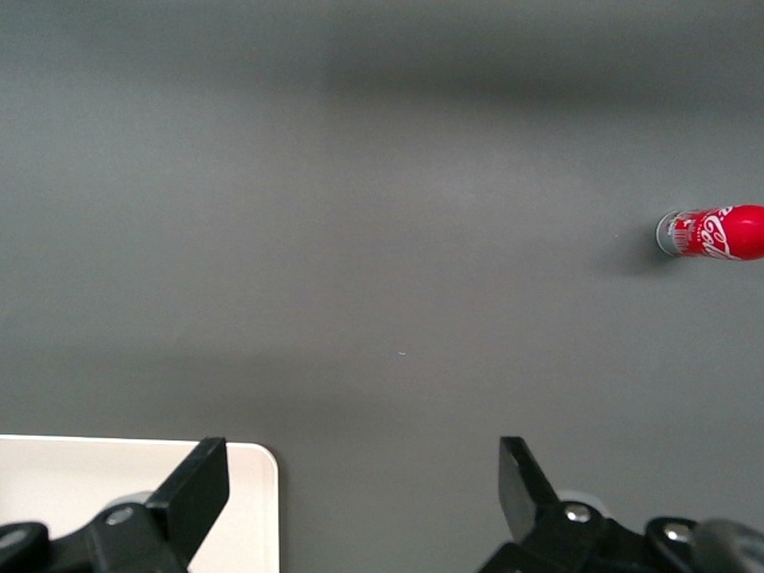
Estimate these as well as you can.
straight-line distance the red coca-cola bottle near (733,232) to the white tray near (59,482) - 31.2 in
